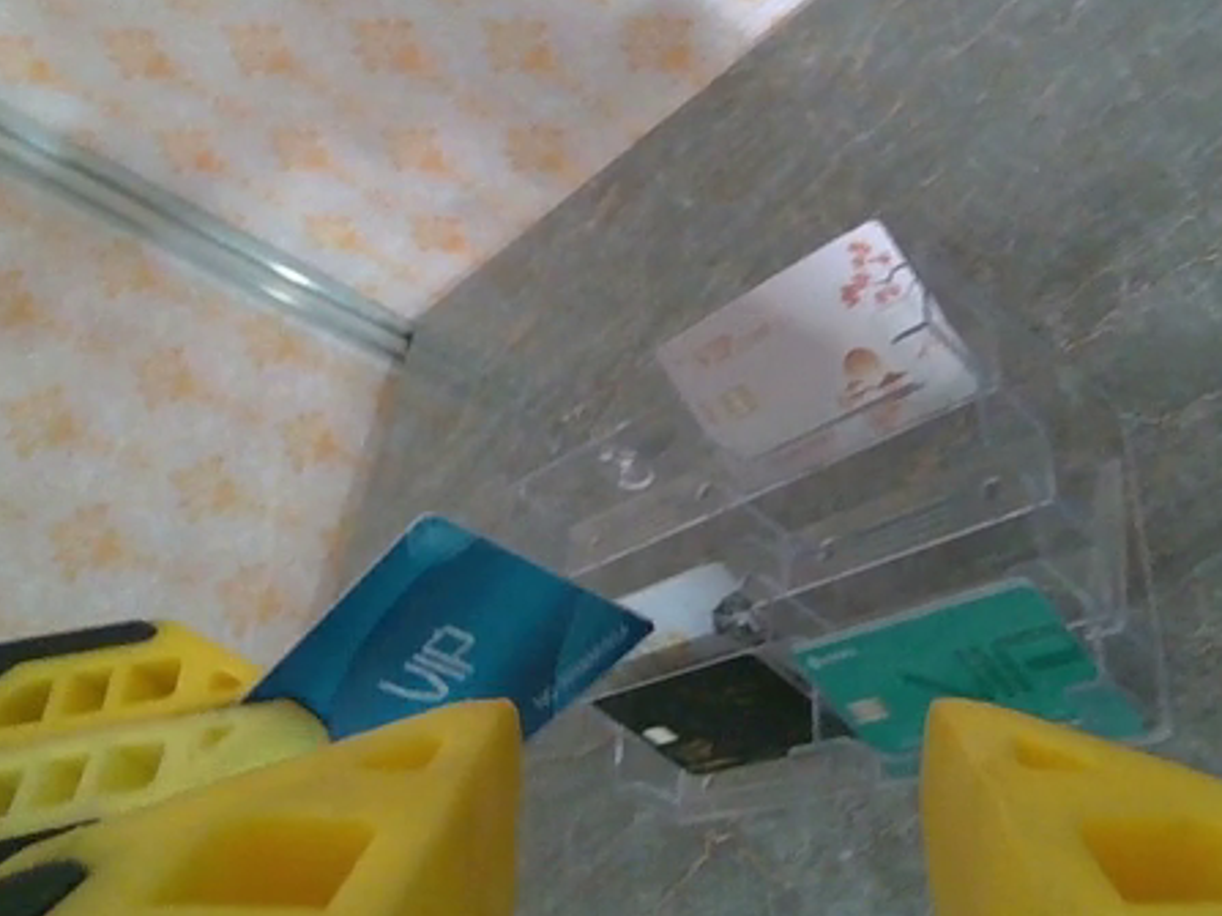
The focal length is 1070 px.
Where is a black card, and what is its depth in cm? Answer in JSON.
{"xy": [712, 715], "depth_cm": 36.3}
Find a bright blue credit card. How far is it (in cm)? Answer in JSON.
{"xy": [452, 632], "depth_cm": 19.7}
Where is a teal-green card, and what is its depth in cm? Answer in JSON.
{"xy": [969, 674], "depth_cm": 29.4}
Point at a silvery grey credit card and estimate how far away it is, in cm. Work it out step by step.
Location: (821, 359)
Opposite edges: (766, 280), (866, 446)
Span in pixels = √((866 − 766)² + (446 − 280)²) = 194 px
Real span ≈ 5.6 cm
Distance from the camera = focal length × real span ÷ span in pixels = 1070 × 5.6 ÷ 194 = 30.9 cm
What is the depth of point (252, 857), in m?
0.07
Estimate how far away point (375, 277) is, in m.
0.93
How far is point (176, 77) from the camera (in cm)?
76.3
